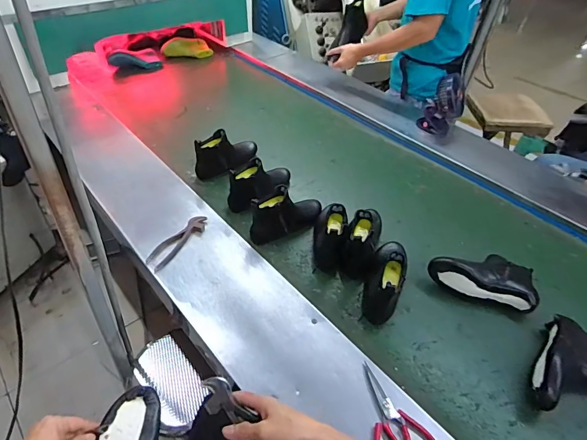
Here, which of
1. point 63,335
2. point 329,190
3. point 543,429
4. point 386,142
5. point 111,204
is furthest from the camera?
point 63,335

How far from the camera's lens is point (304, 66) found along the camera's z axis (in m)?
1.993

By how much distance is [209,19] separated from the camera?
185.0cm

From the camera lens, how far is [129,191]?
3.607 feet

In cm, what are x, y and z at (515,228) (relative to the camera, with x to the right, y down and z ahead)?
(64.5, 2.5, 119.7)

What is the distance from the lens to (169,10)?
5.703 ft

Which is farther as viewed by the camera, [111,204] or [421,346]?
[111,204]

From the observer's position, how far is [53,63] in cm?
145.9

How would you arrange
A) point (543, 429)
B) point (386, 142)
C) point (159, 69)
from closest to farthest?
point (543, 429) → point (386, 142) → point (159, 69)

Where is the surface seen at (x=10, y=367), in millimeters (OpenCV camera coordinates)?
(-1089, 567, 1443)

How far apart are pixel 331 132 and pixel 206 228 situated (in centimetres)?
65.4

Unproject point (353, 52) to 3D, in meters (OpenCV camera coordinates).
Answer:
(0.236, -0.675, 1.601)

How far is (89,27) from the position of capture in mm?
1523

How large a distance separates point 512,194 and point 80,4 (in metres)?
1.681

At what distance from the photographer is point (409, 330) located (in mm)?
868

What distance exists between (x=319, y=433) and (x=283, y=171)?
2.750 feet

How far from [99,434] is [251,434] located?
218 mm

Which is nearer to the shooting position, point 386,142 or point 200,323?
point 200,323

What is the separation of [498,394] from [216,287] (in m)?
0.594

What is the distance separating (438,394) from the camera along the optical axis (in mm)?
764

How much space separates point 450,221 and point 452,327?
1.171ft

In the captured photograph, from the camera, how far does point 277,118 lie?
1.499 m

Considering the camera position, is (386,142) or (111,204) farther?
(386,142)
